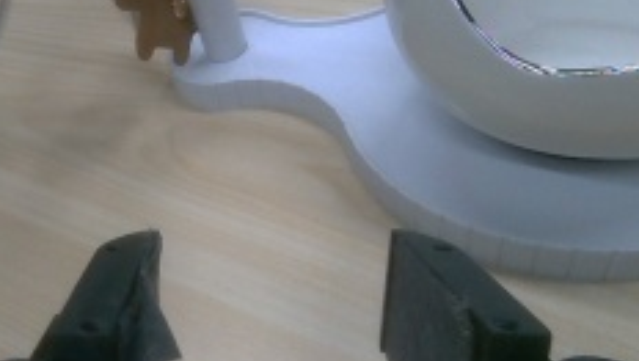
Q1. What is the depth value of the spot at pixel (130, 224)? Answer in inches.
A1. The camera is 9.5 in from the spot at pixel (130, 224).

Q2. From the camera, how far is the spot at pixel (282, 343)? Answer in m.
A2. Approximately 0.198 m.

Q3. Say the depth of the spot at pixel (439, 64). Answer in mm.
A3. Depth: 189 mm.

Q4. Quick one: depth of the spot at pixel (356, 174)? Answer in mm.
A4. Estimated at 243 mm.

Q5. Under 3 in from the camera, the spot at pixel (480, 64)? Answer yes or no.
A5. no

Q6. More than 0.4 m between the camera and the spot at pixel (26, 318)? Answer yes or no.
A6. no

